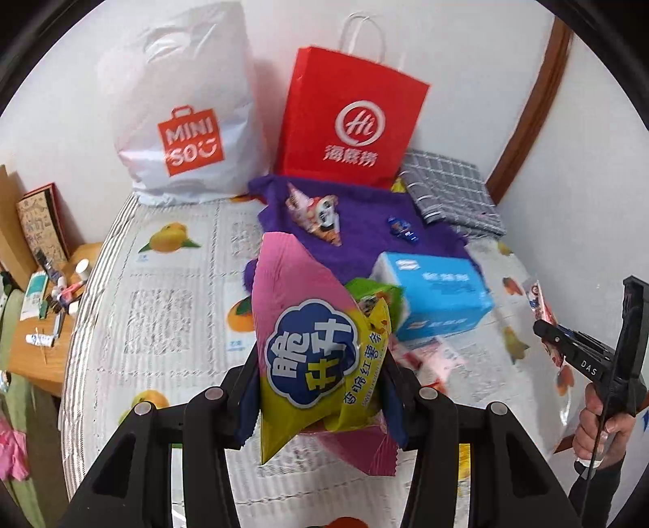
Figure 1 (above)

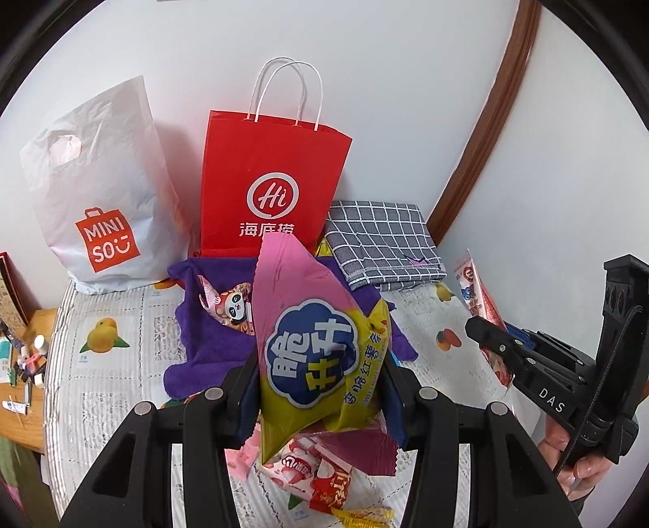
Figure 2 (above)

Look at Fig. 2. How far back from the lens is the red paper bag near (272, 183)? 36cm
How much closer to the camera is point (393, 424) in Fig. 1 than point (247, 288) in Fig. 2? 29cm
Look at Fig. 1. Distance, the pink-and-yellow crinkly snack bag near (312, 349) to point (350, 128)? 39cm
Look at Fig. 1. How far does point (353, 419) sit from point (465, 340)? 29cm
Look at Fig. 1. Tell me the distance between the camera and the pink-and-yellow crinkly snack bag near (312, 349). 8cm
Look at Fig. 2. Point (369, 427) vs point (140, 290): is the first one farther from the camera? no
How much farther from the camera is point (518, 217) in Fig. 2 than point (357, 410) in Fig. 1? 44cm
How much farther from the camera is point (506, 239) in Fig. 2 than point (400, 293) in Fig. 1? 33cm
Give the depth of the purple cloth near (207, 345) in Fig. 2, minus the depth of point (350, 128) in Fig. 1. -5cm
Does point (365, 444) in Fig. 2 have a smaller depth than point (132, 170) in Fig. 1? yes
